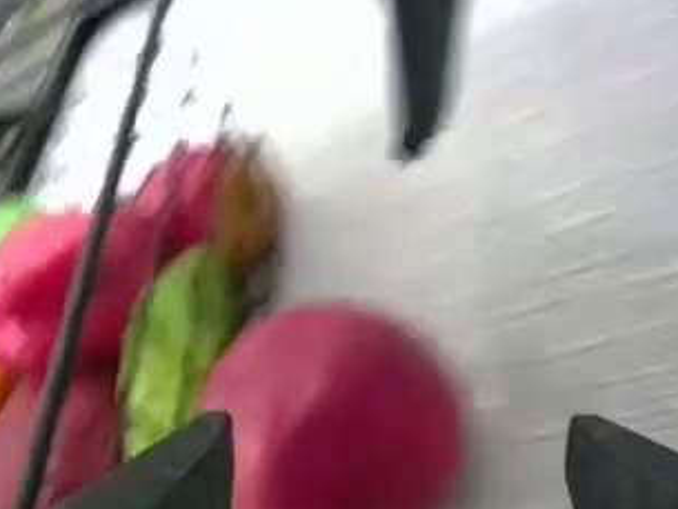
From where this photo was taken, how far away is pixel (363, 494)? 19.3 centimeters
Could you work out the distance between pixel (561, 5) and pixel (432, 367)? 21.8 centimeters
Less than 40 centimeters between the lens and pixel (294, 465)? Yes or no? Yes
